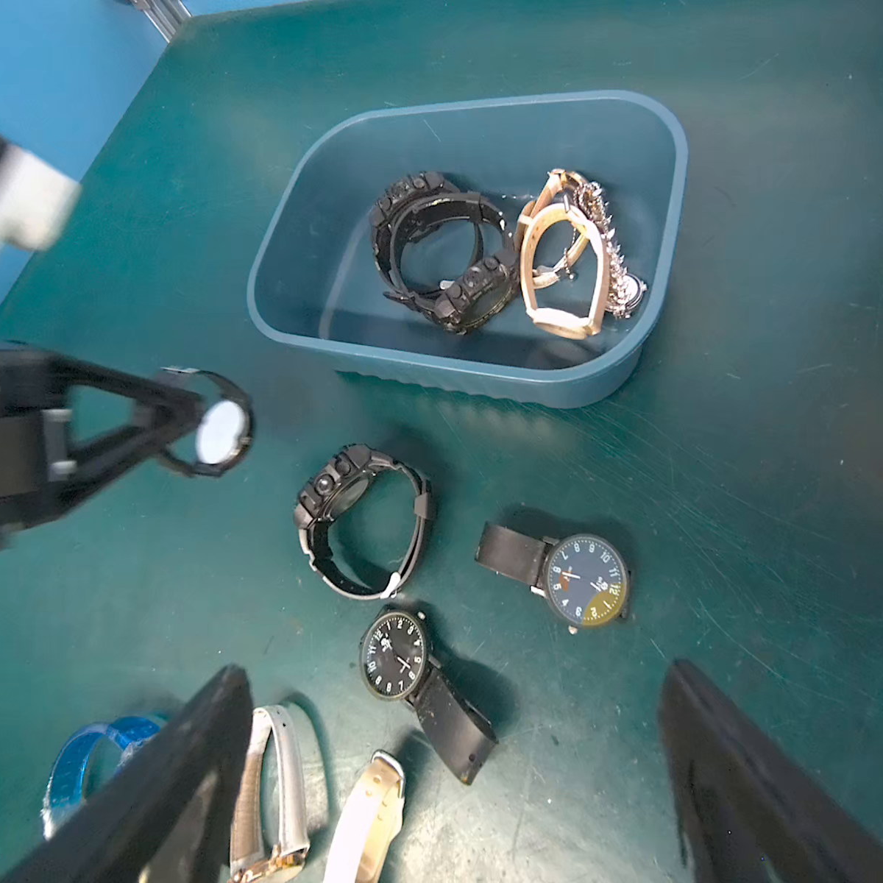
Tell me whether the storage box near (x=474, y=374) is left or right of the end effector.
right
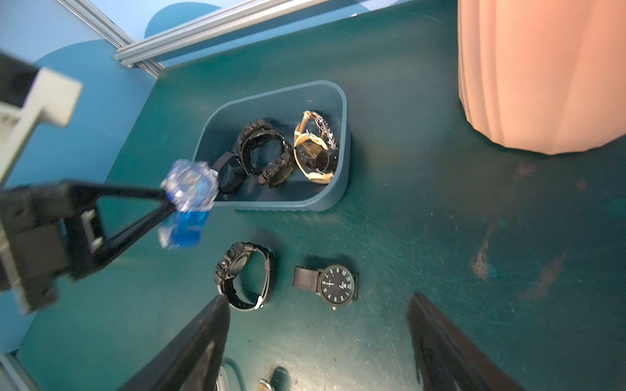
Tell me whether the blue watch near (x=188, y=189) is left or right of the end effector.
left
